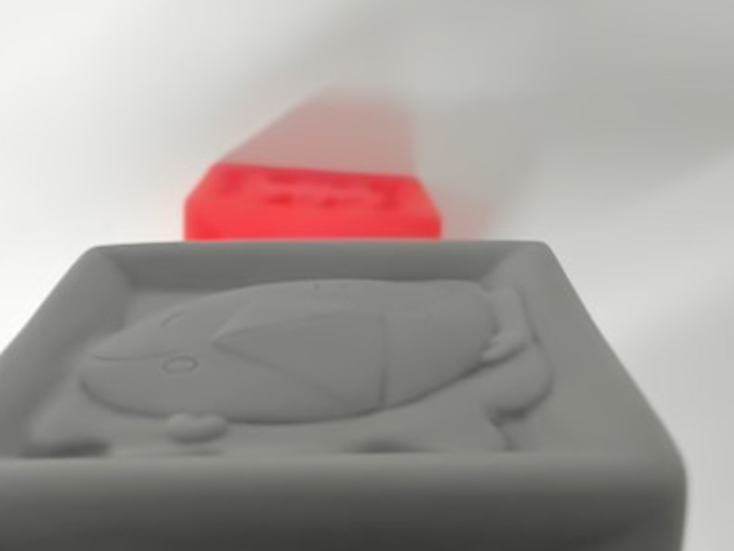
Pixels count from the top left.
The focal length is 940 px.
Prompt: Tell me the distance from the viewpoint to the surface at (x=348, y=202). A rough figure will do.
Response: About 0.21 meters from the camera.

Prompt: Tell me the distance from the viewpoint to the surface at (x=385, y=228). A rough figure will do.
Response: About 0.20 meters from the camera.

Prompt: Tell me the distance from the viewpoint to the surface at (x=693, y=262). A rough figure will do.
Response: About 0.26 meters from the camera.

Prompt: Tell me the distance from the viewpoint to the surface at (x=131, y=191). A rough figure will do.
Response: About 0.24 meters from the camera.

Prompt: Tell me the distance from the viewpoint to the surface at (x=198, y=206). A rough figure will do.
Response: About 0.20 meters from the camera.

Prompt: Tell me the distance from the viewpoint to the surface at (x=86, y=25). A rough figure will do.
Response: About 0.23 meters from the camera.

